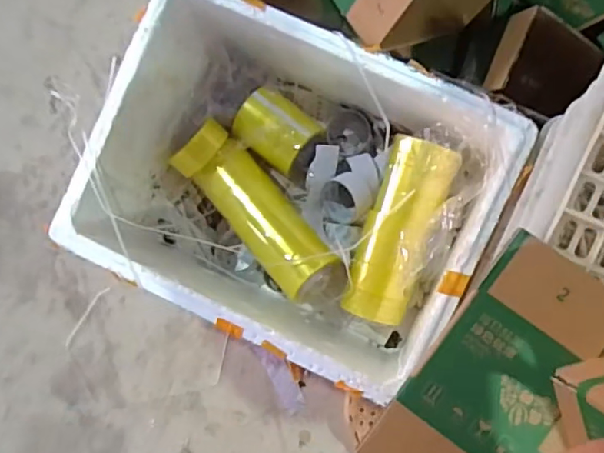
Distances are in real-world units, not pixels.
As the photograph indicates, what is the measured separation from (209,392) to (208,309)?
35.9 centimetres

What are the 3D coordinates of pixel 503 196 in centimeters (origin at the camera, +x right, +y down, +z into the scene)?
(27.9, -4.1, 78.3)

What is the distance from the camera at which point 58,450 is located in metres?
1.137

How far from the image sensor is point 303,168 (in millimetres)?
1040

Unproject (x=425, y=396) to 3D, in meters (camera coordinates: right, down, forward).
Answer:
(0.114, 0.157, 0.516)

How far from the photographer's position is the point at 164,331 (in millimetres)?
1154

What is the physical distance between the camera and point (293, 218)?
0.994 m

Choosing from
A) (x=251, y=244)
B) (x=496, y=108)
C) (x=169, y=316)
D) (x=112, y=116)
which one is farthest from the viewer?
(x=169, y=316)

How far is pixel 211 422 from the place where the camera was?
1131 millimetres

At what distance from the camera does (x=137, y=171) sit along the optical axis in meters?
1.000

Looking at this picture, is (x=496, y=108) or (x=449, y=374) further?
(x=496, y=108)

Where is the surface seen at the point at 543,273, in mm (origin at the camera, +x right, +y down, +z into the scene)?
(221, 43, 511)

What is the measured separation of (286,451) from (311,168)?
0.542 metres

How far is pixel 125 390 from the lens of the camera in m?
1.153

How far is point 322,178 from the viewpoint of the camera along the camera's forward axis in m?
1.017

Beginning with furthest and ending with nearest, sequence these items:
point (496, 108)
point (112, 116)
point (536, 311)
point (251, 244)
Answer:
point (251, 244), point (112, 116), point (496, 108), point (536, 311)

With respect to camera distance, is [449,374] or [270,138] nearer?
[449,374]

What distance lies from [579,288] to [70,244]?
70.6cm

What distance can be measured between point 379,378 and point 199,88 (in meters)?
0.602

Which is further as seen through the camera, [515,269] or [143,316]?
[143,316]

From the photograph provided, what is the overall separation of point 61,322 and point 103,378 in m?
0.147

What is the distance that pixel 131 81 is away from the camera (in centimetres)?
90.1

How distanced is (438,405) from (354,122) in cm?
68.5
